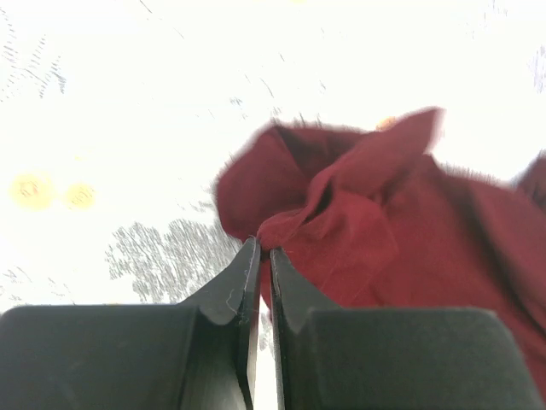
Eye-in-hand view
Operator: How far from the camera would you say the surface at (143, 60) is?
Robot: 29.3 cm
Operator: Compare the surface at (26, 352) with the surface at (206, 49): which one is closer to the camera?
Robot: the surface at (26, 352)
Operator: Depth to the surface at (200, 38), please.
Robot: 29.7 cm
